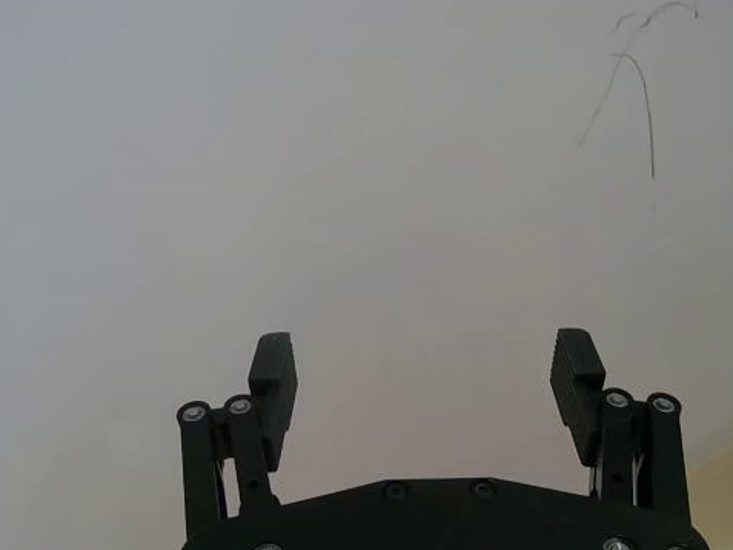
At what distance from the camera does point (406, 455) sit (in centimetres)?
43.0

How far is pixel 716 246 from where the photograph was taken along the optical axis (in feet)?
1.716

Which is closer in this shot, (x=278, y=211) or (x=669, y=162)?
(x=278, y=211)

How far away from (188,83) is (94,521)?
0.835ft

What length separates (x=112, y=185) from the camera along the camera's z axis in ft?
1.117

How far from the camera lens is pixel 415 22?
0.396 metres

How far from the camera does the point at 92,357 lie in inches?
13.75

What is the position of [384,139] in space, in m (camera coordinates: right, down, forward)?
(0.012, -0.088, 0.397)

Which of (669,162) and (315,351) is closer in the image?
(315,351)

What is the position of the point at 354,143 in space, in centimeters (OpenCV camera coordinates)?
(-0.7, -8.4, 38.9)

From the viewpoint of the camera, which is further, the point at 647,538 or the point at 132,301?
the point at 132,301

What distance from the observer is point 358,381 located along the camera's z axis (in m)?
0.414

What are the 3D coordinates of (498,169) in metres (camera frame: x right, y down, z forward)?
(0.095, -0.076, 0.432)

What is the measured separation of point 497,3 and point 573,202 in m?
0.155

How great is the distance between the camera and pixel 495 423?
451 mm

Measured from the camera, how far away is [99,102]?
333mm

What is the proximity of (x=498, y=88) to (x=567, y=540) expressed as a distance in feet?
1.231

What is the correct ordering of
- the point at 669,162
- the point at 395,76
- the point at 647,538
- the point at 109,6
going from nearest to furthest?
the point at 647,538, the point at 109,6, the point at 395,76, the point at 669,162

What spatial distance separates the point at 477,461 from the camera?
451 millimetres

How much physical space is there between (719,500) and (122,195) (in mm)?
508

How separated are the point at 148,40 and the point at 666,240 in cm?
41.8

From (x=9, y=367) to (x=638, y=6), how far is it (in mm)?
499

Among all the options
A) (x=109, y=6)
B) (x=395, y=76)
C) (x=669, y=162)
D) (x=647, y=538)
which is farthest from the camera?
(x=669, y=162)
